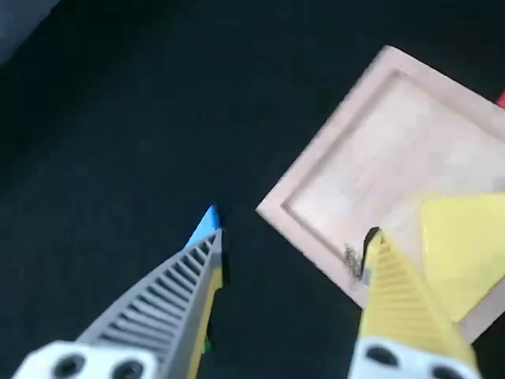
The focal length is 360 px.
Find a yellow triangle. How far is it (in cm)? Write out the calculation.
Pixel: (466, 244)
Edges: (460, 197), (468, 313)
Span in pixels = √((468 − 460)² + (313 − 197)²) = 116 px
Real span ≈ 5.6 cm
Depth = focal length × real span / span in pixels = 360 × 5.6 / 116 = 17.4 cm
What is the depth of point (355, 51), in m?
0.214
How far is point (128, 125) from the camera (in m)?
0.261
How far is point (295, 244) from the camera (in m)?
0.201
